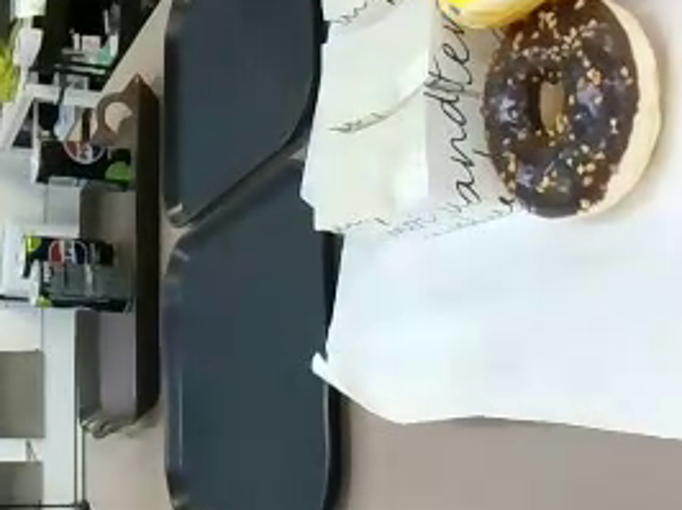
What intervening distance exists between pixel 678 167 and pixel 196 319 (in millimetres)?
559

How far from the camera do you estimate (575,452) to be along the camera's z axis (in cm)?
38.9

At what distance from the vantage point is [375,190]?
46.6 cm

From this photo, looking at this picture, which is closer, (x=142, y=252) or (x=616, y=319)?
(x=616, y=319)

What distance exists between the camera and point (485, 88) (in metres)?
0.393

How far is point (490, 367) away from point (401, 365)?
7.0 cm

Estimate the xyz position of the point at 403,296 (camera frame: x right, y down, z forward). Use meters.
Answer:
(0.032, 0.021, 0.469)

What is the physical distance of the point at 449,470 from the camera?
472mm

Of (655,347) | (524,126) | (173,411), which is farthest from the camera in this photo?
(173,411)

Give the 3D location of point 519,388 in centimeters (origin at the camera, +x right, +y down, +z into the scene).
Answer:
(7.3, 5.4, 37.5)

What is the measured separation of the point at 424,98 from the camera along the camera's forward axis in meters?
0.399

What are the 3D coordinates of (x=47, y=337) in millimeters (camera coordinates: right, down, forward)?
(-1307, 361, 3997)

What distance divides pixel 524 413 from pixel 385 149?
0.528 feet

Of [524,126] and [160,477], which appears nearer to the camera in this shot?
[524,126]

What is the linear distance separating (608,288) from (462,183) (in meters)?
0.086

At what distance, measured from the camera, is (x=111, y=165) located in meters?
1.036

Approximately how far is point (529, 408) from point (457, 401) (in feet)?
0.162

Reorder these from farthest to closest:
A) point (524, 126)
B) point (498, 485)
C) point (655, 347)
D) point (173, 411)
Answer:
point (173, 411), point (498, 485), point (524, 126), point (655, 347)

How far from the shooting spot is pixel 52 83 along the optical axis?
9.964 ft

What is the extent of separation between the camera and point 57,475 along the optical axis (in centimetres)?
393.0

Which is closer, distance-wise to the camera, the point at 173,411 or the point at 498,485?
the point at 498,485

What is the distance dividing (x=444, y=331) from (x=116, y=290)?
0.639 m

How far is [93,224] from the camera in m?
1.171
